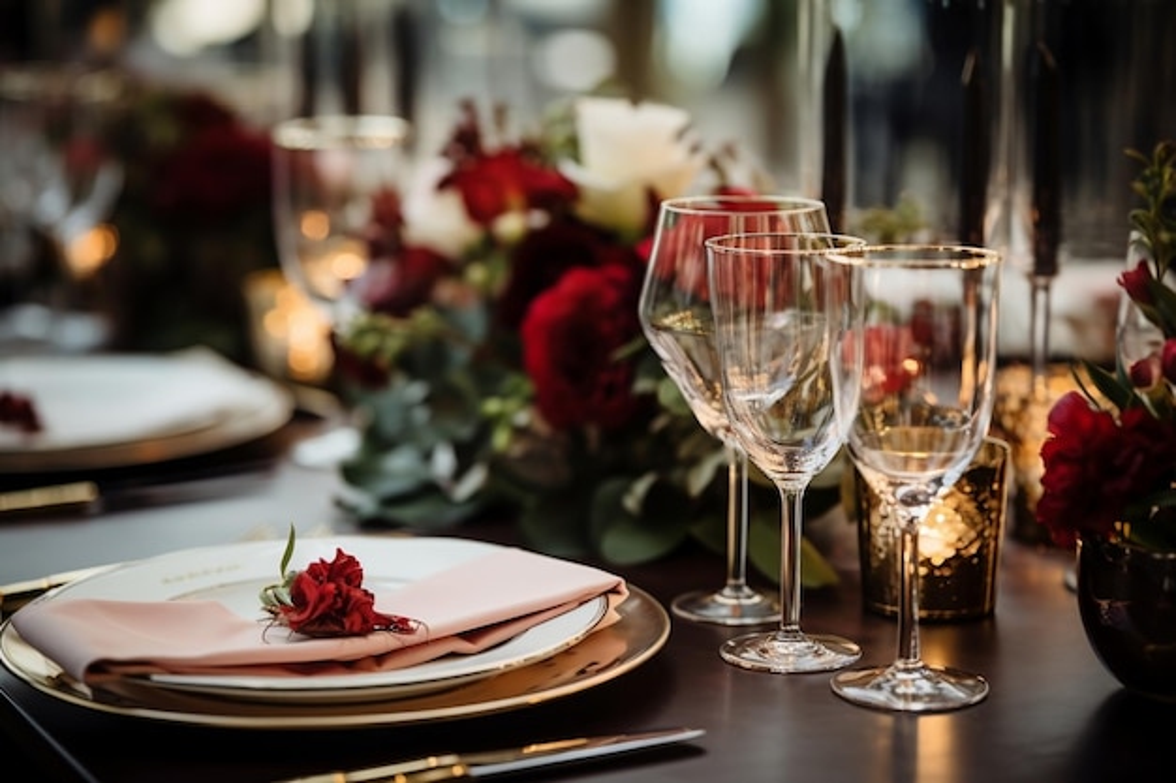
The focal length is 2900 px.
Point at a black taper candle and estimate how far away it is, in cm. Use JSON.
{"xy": [1047, 162], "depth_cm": 146.8}
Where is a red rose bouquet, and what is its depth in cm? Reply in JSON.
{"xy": [538, 342], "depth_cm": 149.3}
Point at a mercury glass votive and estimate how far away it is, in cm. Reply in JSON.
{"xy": [942, 543], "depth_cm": 135.0}
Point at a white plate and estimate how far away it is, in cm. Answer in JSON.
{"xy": [378, 571], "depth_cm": 135.8}
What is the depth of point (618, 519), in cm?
147.7
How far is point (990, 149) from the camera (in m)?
1.482
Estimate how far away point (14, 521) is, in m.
1.593
